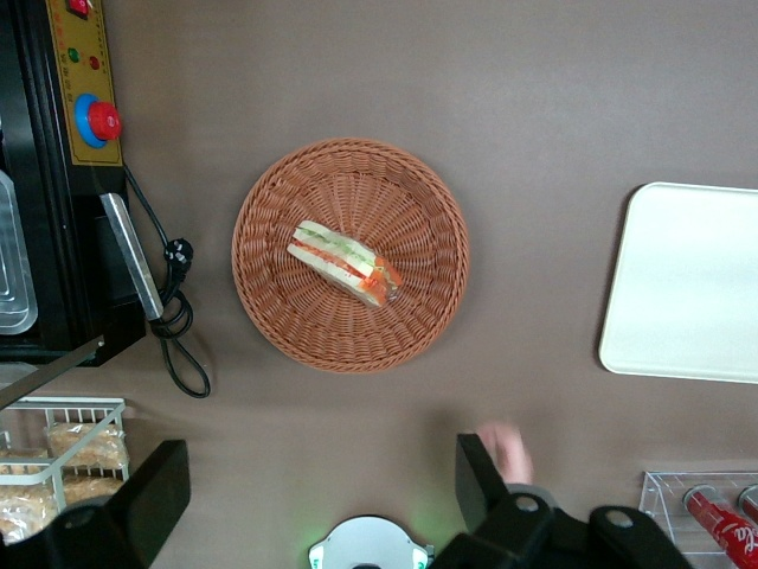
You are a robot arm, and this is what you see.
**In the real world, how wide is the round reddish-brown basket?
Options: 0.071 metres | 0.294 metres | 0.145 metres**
0.294 metres

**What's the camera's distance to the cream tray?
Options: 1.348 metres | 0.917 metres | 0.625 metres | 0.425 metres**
0.625 metres

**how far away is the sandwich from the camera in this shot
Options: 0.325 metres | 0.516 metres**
0.516 metres

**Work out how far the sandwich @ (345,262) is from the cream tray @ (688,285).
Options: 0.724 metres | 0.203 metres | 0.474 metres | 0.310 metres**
0.474 metres

